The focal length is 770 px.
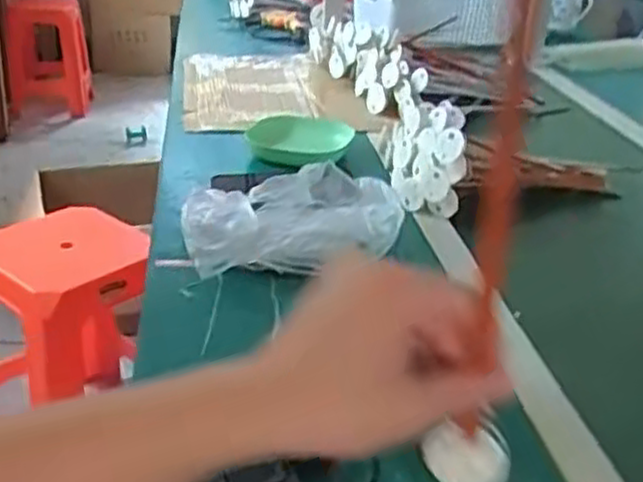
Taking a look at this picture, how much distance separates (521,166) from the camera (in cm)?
108.0

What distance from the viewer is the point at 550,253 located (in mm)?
1177

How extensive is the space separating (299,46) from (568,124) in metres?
0.707

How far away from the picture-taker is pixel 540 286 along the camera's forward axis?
46.48 inches

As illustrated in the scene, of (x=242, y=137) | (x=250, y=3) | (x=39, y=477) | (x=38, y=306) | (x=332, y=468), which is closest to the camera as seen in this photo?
(x=39, y=477)

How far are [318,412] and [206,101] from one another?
3.526 feet

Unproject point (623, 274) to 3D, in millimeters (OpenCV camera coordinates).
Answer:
(450, 50, 1169)

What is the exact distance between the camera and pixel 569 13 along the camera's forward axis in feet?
7.267

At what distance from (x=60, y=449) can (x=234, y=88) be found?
1175 mm

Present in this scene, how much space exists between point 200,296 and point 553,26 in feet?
5.776

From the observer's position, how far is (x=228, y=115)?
50.78 inches

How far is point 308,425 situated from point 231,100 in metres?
1.111

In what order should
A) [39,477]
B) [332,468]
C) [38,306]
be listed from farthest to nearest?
[38,306], [332,468], [39,477]

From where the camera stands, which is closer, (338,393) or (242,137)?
(338,393)

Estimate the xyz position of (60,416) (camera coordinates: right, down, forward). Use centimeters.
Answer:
(-11.2, 7.6, 32.7)

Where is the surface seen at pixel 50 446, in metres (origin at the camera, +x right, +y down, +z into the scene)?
(-0.117, 0.089, 0.328)

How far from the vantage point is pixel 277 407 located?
33.5 centimetres

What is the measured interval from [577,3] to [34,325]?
170.3 cm

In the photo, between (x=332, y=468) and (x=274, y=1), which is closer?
(x=332, y=468)

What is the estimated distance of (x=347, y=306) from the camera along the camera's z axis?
327 mm

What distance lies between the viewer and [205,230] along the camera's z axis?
2.575 ft

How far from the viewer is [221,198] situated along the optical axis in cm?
79.3
